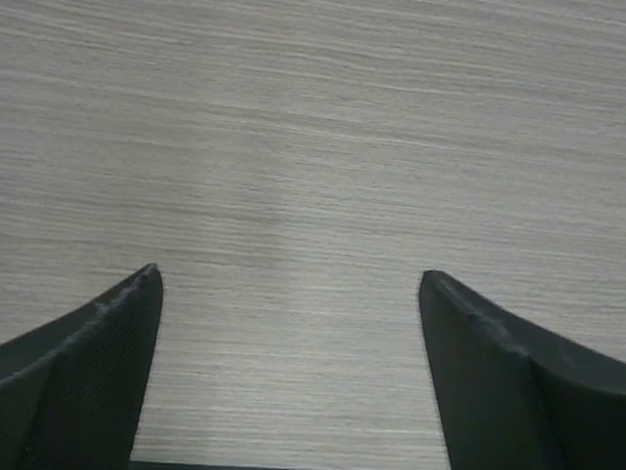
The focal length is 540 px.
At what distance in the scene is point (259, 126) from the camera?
13.71 inches

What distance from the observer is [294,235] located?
35.4 cm

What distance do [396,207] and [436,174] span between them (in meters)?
0.04

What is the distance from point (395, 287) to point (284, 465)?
0.14m

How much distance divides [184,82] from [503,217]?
0.23m

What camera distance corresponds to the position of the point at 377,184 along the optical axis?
14.22 inches

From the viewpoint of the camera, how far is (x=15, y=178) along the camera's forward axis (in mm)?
327

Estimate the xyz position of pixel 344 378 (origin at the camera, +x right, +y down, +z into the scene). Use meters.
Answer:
(0.020, 0.095, 0.362)

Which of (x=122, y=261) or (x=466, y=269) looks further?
(x=466, y=269)

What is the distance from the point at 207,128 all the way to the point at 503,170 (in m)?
0.20

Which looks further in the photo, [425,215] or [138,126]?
[425,215]

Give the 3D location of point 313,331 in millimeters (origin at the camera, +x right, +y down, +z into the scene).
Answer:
(0, 63, 358)

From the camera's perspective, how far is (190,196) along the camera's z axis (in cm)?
34.3

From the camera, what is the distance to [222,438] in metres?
0.35

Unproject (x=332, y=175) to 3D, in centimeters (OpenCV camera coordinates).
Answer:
(1.3, -3.9, 35.6)

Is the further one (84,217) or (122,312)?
(84,217)

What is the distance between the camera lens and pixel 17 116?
325 mm

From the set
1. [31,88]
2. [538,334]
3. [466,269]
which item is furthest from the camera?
[466,269]

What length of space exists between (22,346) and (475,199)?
326 mm

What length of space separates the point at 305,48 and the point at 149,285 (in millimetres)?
255

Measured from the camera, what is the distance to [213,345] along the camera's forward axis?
0.35 metres

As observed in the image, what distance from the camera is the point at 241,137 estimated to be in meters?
0.35

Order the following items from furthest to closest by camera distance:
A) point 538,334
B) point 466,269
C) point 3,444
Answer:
point 466,269, point 538,334, point 3,444
